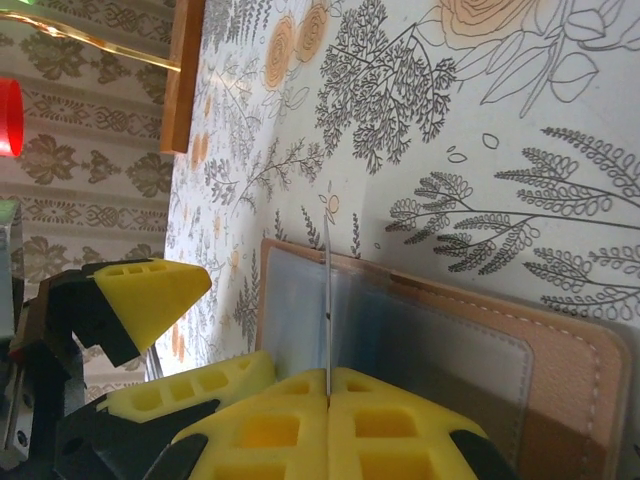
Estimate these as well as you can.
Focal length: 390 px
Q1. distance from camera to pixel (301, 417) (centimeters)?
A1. 7

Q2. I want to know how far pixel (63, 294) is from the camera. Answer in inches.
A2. 8

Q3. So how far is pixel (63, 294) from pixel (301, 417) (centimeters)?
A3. 20

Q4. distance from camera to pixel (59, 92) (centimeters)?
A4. 53

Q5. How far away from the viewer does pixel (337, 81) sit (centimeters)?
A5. 16

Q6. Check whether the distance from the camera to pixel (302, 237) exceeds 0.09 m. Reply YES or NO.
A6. YES

